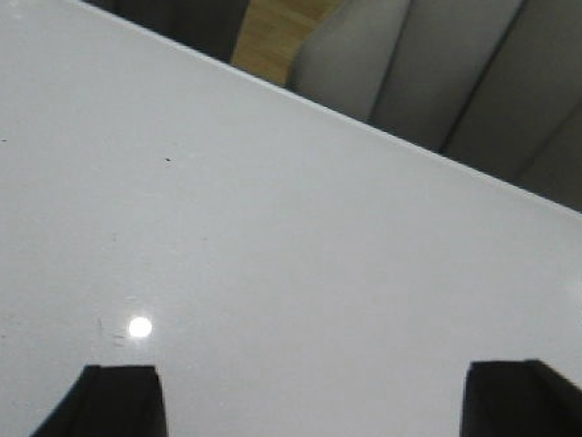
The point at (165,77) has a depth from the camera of 0.791 metres.
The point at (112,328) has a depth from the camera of 0.574 metres.
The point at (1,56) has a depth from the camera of 0.754 metres.
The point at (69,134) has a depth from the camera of 0.703 metres.
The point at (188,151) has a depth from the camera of 0.725 metres.
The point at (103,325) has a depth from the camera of 0.574 metres.
